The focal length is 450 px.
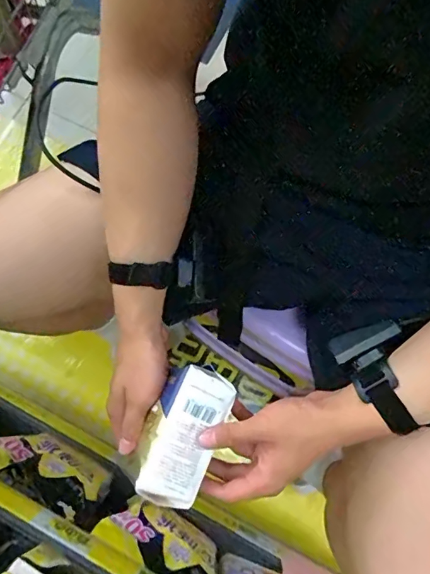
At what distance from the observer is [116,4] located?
34.8cm

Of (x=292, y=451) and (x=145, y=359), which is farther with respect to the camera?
(x=145, y=359)

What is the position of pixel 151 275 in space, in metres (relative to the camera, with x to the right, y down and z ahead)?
(-0.063, -0.011, 0.437)

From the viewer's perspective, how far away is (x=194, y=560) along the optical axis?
0.646m

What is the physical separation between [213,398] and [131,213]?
0.191m

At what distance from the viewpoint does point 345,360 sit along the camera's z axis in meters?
0.434

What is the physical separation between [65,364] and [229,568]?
0.596 metres

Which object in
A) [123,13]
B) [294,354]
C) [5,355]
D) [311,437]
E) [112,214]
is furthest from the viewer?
[5,355]

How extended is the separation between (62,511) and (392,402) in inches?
18.53

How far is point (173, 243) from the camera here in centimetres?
44.4

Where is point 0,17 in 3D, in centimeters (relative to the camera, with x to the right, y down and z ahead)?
(-30.6, -38.3, 63.6)

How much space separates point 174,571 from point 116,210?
1.651ft

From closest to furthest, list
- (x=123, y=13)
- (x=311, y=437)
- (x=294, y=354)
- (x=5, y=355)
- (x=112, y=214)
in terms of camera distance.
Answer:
(x=123, y=13)
(x=311, y=437)
(x=112, y=214)
(x=294, y=354)
(x=5, y=355)

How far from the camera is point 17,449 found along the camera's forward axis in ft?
2.199

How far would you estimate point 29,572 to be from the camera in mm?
449

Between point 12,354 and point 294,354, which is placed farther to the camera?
point 12,354

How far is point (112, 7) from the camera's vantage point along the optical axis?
0.350m

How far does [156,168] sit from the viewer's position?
1.372 feet

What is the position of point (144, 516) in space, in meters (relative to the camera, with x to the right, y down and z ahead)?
(-0.106, 0.345, 0.670)

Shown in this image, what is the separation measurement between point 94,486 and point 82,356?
0.458 m

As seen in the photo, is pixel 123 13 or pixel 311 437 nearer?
pixel 123 13

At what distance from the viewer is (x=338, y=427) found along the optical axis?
39.1 cm

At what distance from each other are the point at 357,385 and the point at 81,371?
33.01 inches
